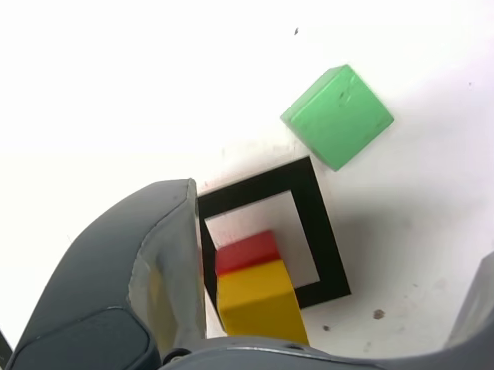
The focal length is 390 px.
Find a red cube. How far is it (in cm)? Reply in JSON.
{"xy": [247, 251], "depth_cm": 25.5}
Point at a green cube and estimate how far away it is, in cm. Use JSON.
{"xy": [337, 116], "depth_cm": 20.5}
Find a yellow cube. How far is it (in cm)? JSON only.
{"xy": [261, 299], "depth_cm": 20.7}
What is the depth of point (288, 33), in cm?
23.2
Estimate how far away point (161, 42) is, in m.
0.239
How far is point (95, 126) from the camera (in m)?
0.258
